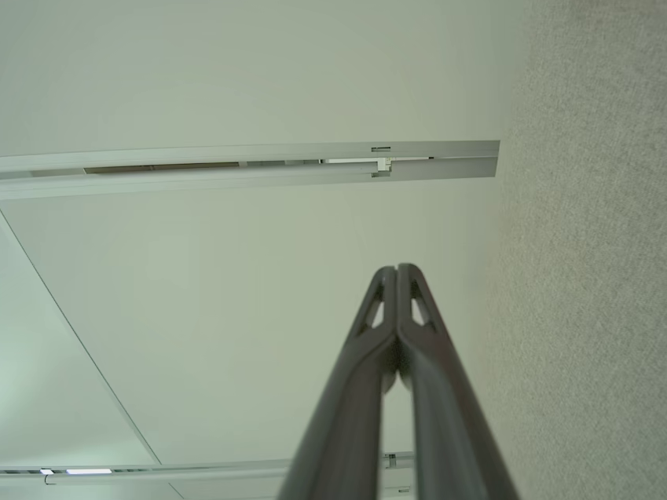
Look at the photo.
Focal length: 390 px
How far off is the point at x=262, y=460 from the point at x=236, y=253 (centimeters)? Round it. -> 87 centimeters
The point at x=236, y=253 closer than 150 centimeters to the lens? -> Yep
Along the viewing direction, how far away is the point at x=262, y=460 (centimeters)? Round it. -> 137 centimeters
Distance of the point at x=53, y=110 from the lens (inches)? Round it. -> 29 inches
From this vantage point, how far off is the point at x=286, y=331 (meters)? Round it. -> 1.01 meters
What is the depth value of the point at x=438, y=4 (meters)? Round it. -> 0.57 meters
